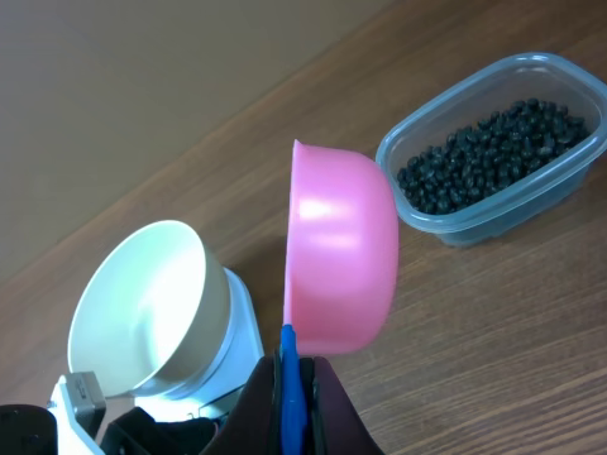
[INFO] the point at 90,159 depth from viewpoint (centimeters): 61.6
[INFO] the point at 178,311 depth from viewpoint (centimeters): 42.1
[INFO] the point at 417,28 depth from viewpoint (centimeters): 52.0
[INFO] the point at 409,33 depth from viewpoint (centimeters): 52.4
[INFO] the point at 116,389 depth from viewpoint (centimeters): 35.3
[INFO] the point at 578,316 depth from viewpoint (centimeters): 28.5
